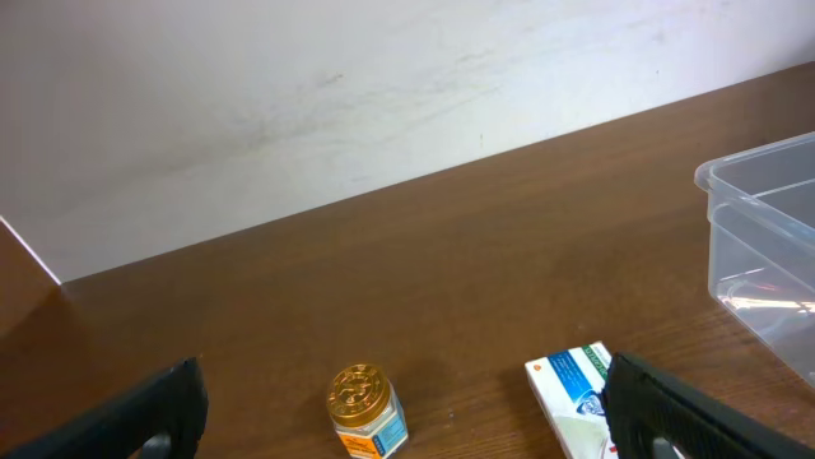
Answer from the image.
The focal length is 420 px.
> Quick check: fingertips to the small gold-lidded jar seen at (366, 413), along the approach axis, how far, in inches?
Close to 3.7 inches.
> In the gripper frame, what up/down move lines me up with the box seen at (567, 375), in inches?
The up/down move of the end effector in its own frame that lines it up with the box seen at (567, 375) is 4.5 inches down.
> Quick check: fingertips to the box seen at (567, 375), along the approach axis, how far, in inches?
Close to 4.4 inches.
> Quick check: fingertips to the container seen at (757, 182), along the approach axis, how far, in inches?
Close to 7.2 inches.
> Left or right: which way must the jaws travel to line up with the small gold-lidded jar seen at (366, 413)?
I'm going with left.
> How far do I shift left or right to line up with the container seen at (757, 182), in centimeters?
Close to 22.8 centimeters right.
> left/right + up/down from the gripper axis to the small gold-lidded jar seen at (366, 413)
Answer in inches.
It's 0.9 inches left and 4.9 inches down in the gripper's frame.
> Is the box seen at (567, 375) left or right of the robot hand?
right
